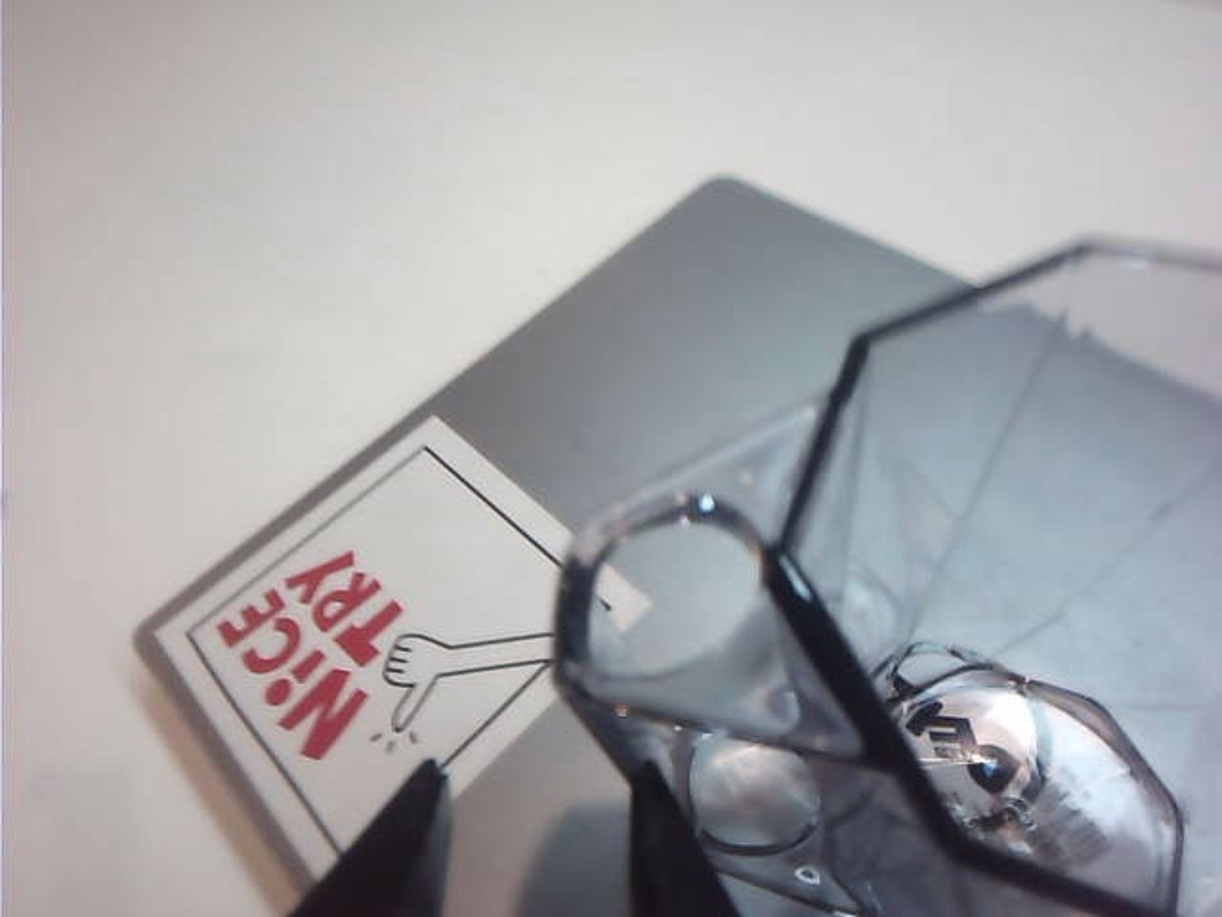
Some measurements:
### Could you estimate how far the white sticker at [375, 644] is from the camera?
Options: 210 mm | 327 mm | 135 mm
210 mm

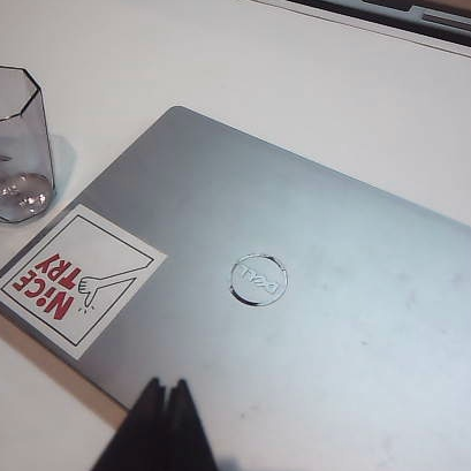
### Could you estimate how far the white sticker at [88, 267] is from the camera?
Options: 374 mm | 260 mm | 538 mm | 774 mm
374 mm

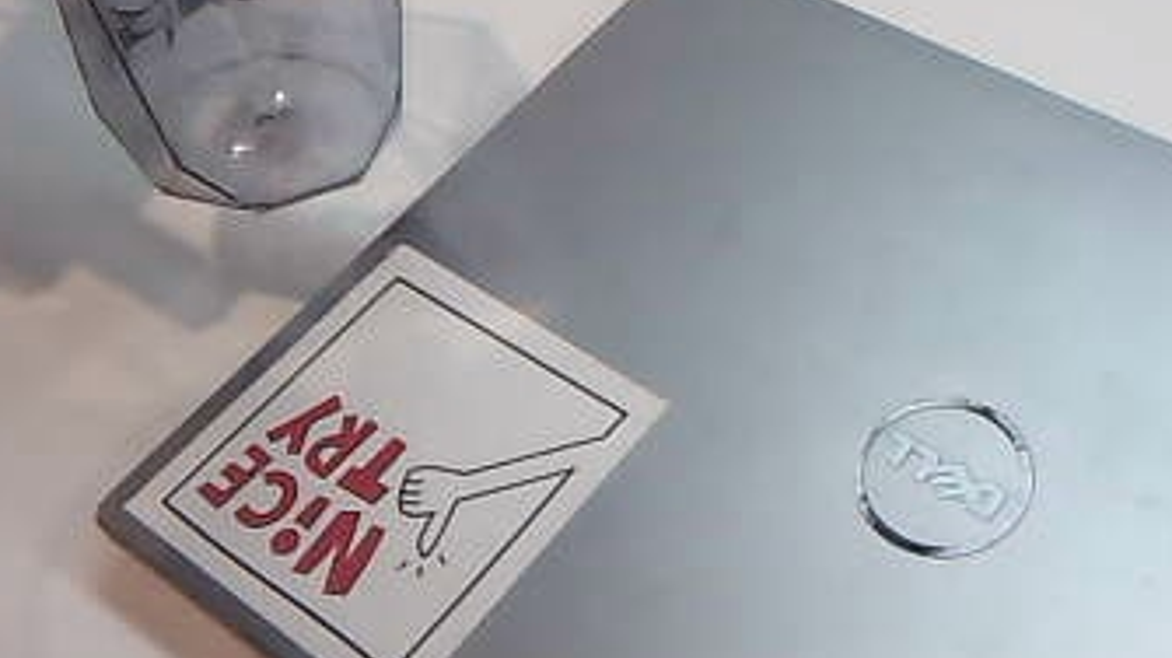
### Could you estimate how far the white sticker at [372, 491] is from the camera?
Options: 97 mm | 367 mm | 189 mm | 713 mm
367 mm

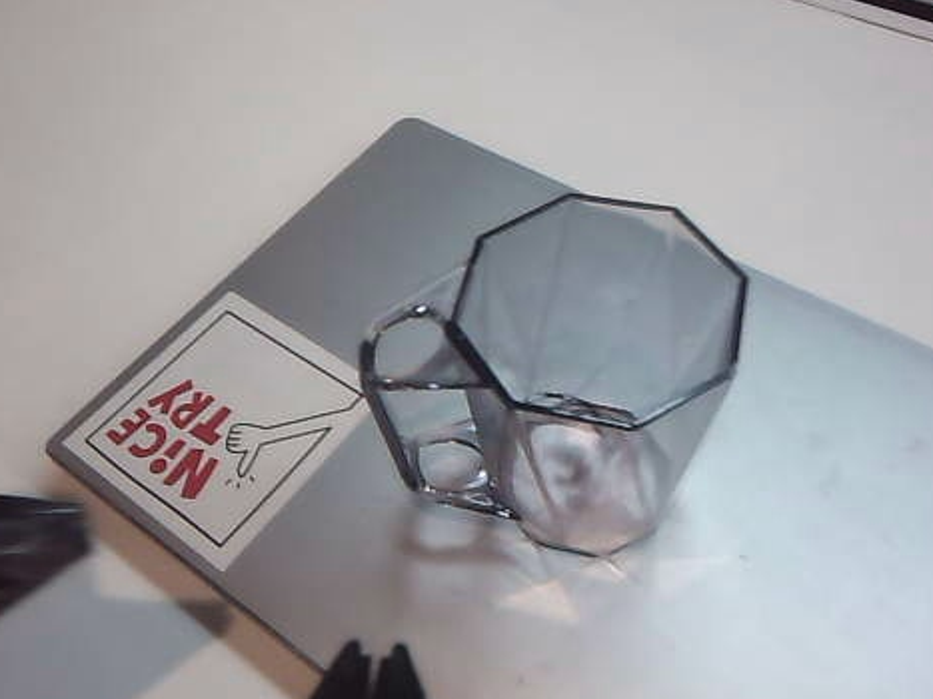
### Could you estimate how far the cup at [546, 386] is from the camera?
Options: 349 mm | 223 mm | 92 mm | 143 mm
349 mm

